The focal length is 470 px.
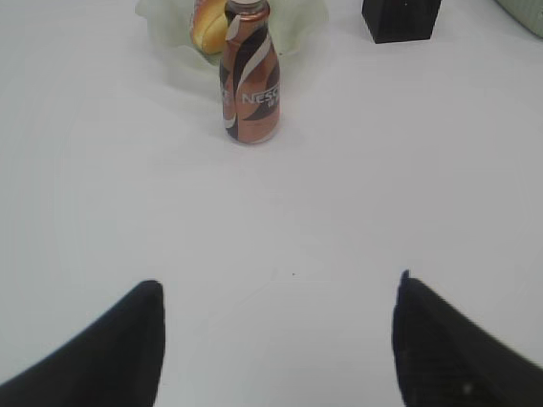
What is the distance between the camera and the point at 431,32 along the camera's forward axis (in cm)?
58.2

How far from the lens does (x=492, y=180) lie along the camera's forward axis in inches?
17.83

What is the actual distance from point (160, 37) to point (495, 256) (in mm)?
412

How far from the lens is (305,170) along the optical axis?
18.11 inches

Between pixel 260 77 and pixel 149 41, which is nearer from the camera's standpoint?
pixel 260 77

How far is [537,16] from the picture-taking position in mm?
574

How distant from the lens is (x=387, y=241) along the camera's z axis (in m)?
0.413

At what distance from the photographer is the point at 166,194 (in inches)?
17.46

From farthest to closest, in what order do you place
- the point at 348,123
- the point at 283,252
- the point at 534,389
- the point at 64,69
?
the point at 64,69 → the point at 348,123 → the point at 283,252 → the point at 534,389

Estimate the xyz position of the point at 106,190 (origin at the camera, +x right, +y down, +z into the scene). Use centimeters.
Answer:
(-15.7, -1.2, 44.7)

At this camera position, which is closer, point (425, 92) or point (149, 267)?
point (149, 267)

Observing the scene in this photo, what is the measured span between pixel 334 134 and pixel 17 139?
32.7cm

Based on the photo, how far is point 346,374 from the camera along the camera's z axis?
346 millimetres

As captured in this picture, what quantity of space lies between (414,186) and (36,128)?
391 mm

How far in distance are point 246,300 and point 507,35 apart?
0.478 meters

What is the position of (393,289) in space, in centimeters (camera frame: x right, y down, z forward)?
(9.9, 7.0, 38.6)

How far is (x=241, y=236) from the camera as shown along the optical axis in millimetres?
415
